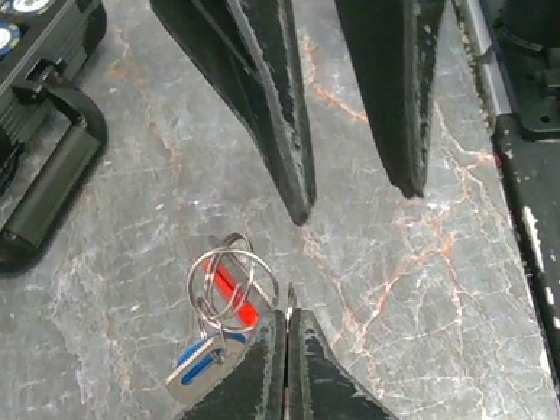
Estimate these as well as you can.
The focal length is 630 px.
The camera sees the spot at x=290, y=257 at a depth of 0.37 m.
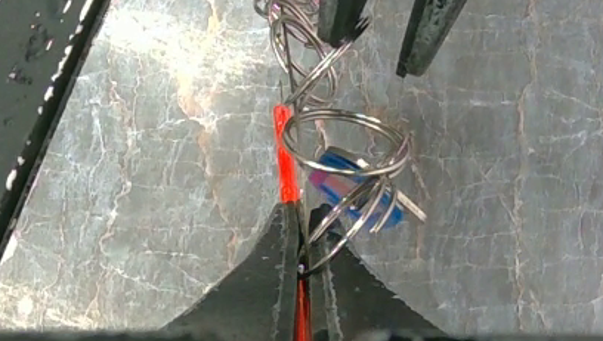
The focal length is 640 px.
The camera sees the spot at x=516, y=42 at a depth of 0.31 m.
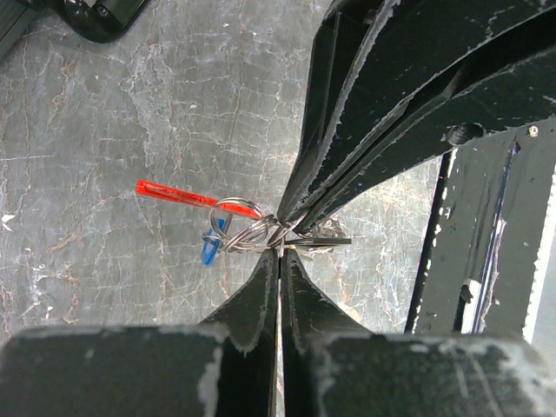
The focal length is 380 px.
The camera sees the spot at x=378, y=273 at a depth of 0.33 m.
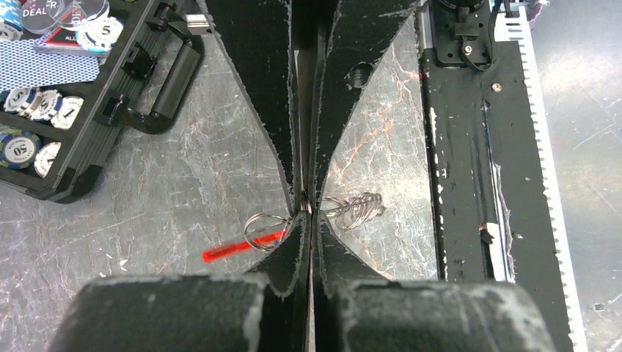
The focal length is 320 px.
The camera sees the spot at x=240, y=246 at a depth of 0.33 m.
